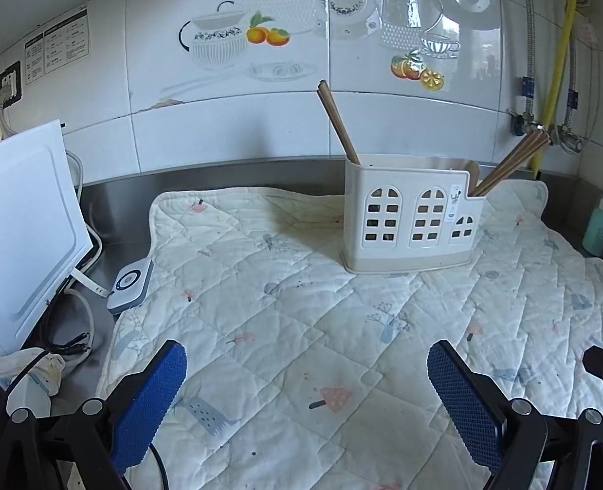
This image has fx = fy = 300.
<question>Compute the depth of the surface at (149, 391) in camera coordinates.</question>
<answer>8 cm or so.</answer>
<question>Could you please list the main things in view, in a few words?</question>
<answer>Utensil holder, chopsticks, quilted mat, tiled wall, gripper fingers</answer>
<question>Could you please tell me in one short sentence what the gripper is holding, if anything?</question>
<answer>The gripper is not holding anything.</answer>
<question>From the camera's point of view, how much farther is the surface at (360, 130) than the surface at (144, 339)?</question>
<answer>Something like 18 cm.</answer>
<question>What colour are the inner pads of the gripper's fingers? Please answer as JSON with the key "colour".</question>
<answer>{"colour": "blue"}</answer>
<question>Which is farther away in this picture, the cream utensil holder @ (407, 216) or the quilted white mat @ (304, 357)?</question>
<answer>That would be the cream utensil holder.</answer>
